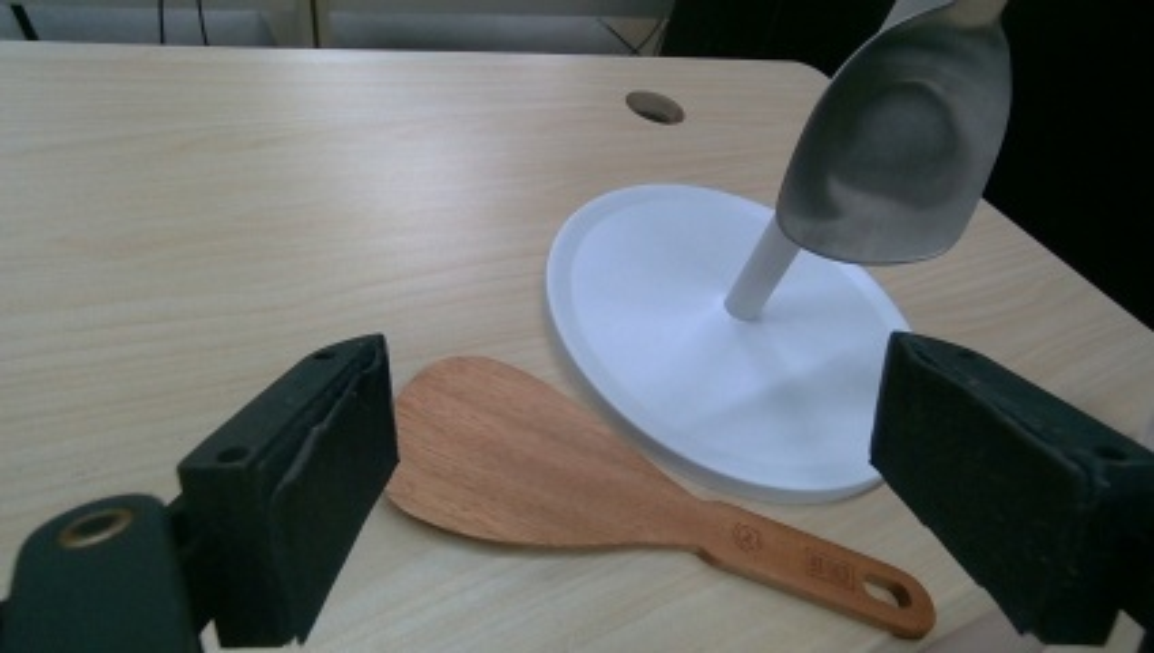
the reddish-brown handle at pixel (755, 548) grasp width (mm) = 23
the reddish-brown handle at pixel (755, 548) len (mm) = 93
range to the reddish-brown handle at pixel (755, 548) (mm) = 220
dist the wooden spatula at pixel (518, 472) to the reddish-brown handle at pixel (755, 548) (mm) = 93
